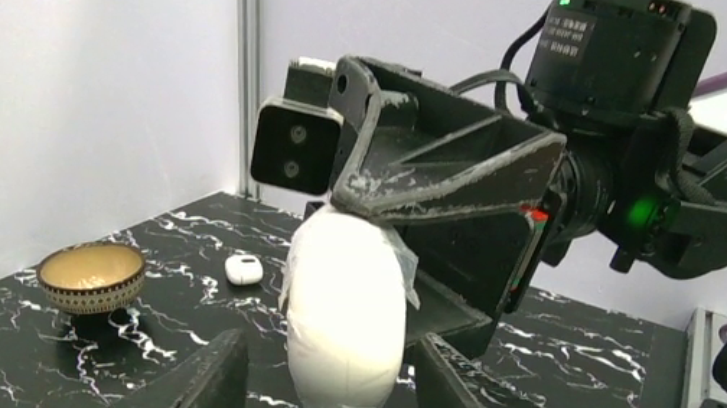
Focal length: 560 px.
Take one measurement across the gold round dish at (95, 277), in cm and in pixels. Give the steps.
Real span ≈ 10.4 cm
Edge pixels: (39, 284), (143, 273)
Span in the image = √((143 - 39)² + (284 - 273)²) = 105 px
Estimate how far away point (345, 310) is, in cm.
11.2
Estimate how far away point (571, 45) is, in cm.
23.5
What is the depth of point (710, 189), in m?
0.263
